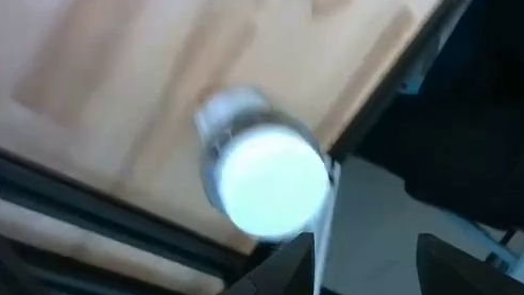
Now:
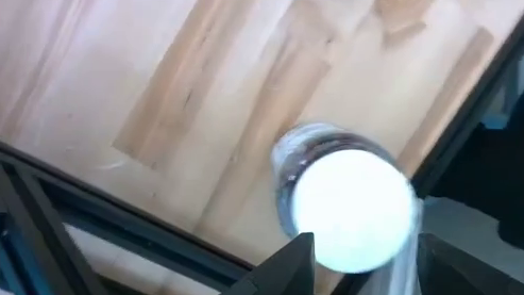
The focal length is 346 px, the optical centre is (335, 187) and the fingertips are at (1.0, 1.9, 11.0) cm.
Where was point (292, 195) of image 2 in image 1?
[218, 166]
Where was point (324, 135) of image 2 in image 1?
[250, 113]
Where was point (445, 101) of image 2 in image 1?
[367, 73]
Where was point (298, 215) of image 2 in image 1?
[225, 189]
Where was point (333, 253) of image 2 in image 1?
[255, 221]
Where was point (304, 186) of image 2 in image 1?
[232, 164]
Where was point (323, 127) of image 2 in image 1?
[250, 100]
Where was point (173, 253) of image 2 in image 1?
[89, 214]
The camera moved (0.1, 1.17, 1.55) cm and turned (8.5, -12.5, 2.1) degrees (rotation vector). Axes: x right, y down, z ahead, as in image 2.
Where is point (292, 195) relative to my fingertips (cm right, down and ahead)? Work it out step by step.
Same point in image 1: (218, 166)
Lens distortion: small
Corrected for the turn = (218, 166) rotated by (-8.5, 12.5, -2.1) degrees = (298, 220)
Disparity in y = 220 - 195 = 25 px
Pixels from centre = 220 - 187 = 33 px
Depth = (focal length * move down - pixels from centre * move ahead) / disparity = (346 * 1.17 - 33 * 1.55) / 25 = (404.82 - 51.15) / 25 = 353.67 / 25 = 14.1 cm
Right of the camera = (x - centre x) * depth / focal length = (292 - 335) * 14.1 / 346 = -1.8 cm
Down from the camera = (y - centre y) * depth / focal length = (195 - 187) * 14.1 / 346 = 0.3 cm
From the fingertips = (right, down, depth) - fingertips = (-1.8, 0.3, 14.1) - (1.0, 1.9, 11.0) = (-2.8, -1.6, 3.1) cm
Between the fingers? no
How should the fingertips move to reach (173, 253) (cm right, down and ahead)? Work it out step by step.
Same point in image 1: (89, 214)
Lens distortion: small, but the shift is too small to rely on once the turn is undone
Depth by eye: about 22.8 cm
Right of the camera = (x - centre x) * depth / focal length = (173 - 335) * 22.8 / 346 = -10.7 cm
Down from the camera = (y - centre y) * depth / focal length = (253 - 187) * 22.8 / 346 = 4.3 cm
From the fingertips = (right, down, depth) - fingertips = (-10.7, 4.3, 22.8) - (1.0, 1.9, 11.0) = (-11.7, 2.4, 11.8) cm
Between the fingers? no
